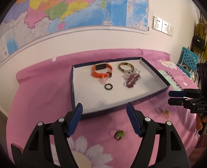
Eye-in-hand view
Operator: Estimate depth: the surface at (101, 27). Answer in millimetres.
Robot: 270 millimeters
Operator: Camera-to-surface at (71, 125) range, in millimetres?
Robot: 71 millimeters
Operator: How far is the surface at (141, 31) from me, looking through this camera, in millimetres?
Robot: 316 millimeters
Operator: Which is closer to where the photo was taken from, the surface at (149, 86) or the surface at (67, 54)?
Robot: The surface at (149, 86)
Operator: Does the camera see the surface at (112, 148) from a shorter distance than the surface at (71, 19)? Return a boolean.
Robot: True
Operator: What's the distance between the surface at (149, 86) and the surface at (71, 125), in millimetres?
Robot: 249 millimeters
